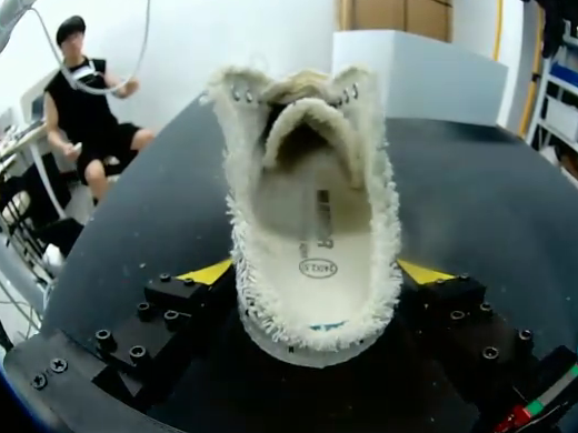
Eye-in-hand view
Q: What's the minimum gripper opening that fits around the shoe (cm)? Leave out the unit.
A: 7.3
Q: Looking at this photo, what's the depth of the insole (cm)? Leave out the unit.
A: 11.1
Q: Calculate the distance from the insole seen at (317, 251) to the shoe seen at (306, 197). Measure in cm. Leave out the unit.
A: 3.6
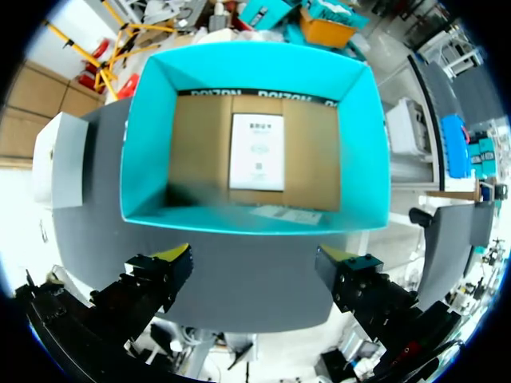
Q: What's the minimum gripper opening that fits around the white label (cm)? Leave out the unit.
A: 11.0
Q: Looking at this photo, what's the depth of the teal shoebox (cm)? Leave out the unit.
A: 24.8
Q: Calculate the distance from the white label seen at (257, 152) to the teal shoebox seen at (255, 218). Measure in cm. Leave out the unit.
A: 15.5
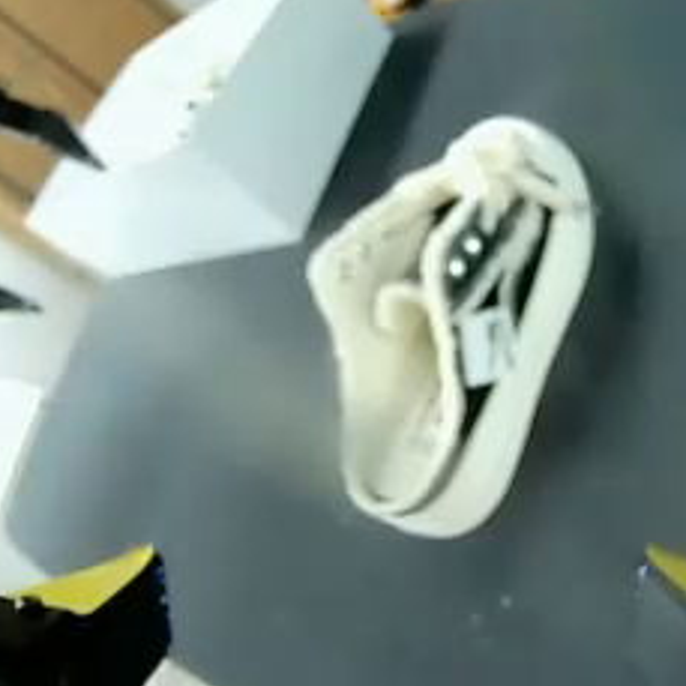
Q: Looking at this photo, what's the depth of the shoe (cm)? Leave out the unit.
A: 29.4
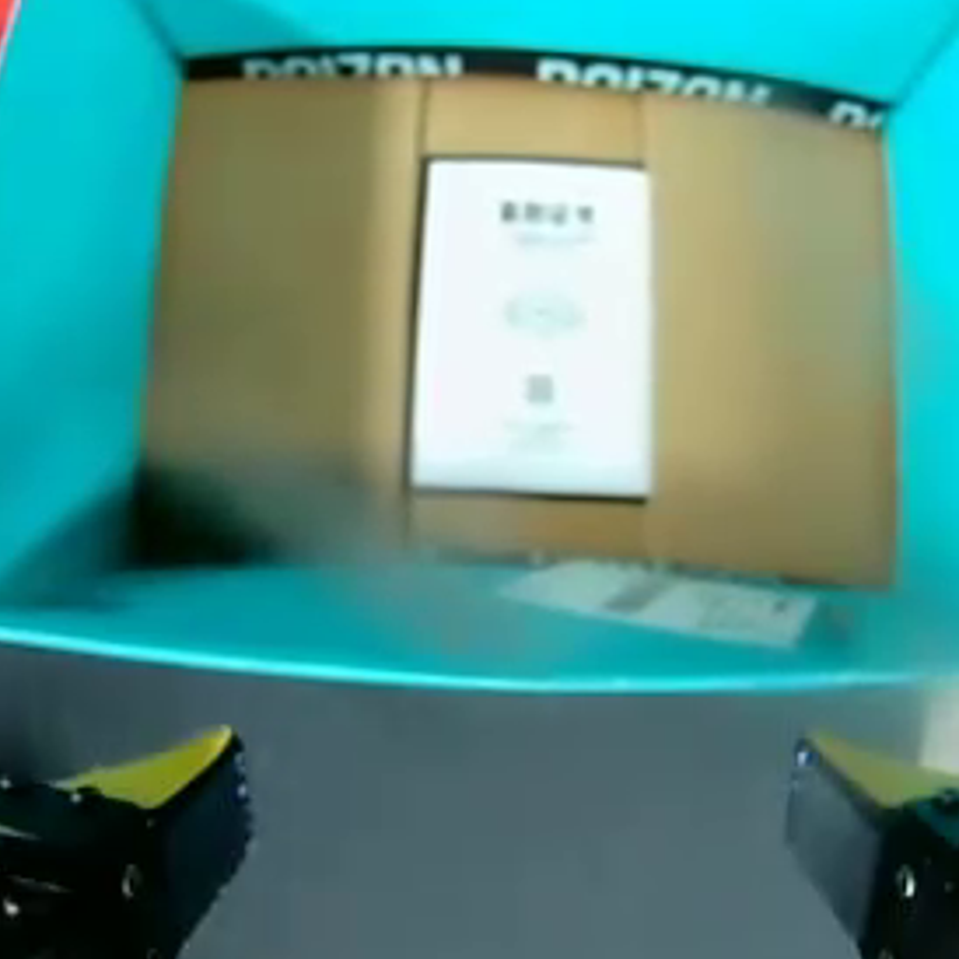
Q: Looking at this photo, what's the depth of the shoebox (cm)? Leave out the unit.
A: 34.7
